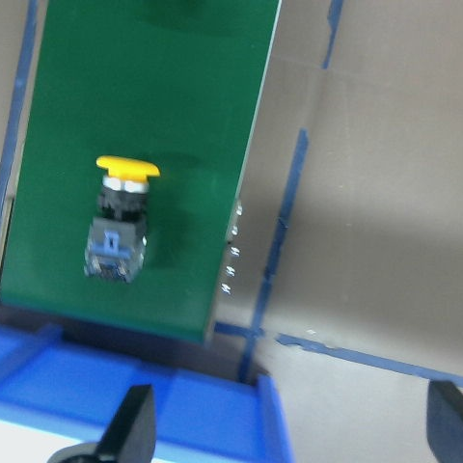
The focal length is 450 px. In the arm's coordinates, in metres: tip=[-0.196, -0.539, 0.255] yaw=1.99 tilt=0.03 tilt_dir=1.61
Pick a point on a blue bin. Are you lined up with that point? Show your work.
Blue bin: at (39, 381)
Going straight down, the gripper lands at: (257, 261)
Offset right in the picture ≈ -0.163 m
Offset up in the picture ≈ -0.068 m
Picture right, in the arm's axes = (cos(yaw), sin(yaw)) = (cos(1.99), sin(1.99)) = (-0.407, 0.913)
Picture up, in the arm's axes = (-sin(yaw), cos(yaw)) = (-0.913, -0.407)
Move = offset right × picture right + offset up × picture up = -0.163 × (-0.407, 0.913) + (-0.068) × (-0.913, -0.407) = (0.128, -0.121) m
Target = tip + move = (-0.196, -0.539) + (0.128, -0.121) = (-0.068, -0.660) m
Length of the move = √(0.128² + (-0.121)²) = 0.176 m
Lined up (within 0.02 m)? 0.176 ≥ 0.02, so no
